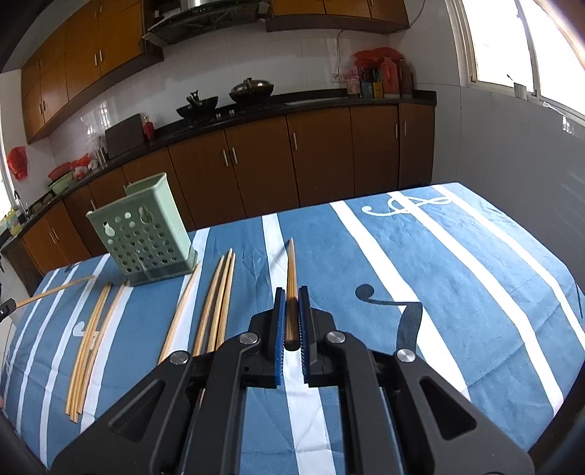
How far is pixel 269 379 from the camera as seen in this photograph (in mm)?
65

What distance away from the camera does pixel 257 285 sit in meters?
0.28

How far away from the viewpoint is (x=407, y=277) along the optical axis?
0.814 ft

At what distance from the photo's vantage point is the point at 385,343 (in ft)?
0.61

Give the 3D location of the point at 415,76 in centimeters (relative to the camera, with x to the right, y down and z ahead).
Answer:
(101.6, -132.3, 129.3)

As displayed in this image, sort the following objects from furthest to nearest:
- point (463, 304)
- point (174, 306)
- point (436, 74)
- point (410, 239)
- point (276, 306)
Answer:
point (436, 74) > point (410, 239) > point (174, 306) > point (463, 304) > point (276, 306)

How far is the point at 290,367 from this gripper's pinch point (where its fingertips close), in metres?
0.10

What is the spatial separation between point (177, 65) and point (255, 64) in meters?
0.65

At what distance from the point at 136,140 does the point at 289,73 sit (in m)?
1.39

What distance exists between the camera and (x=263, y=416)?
144 millimetres

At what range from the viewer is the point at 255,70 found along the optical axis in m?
1.43

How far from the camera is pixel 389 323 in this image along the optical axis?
0.665 feet

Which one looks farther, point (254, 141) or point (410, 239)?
point (254, 141)

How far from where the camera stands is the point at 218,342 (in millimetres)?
206

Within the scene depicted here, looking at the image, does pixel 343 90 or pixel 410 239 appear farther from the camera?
pixel 343 90

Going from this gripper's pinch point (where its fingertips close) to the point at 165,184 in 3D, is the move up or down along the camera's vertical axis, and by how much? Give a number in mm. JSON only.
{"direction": "up", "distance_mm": 107}

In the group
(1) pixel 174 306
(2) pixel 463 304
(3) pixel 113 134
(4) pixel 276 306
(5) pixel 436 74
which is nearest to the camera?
(4) pixel 276 306

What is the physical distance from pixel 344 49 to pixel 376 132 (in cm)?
91.7

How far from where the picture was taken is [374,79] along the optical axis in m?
1.45

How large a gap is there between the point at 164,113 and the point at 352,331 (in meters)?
2.02

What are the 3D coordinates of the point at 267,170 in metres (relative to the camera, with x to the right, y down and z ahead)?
(-0.154, -0.423, 1.373)

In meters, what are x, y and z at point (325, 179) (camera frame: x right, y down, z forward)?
(0.226, -0.390, 1.482)

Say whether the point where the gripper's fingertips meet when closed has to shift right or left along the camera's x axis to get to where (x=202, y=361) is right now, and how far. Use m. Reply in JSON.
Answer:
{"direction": "left", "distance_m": 0.035}

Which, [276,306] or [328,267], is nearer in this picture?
[276,306]

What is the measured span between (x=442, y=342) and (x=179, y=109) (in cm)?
169.2

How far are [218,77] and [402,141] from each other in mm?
1503

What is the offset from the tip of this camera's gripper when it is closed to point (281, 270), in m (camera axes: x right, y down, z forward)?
(-0.015, 0.007, 0.162)
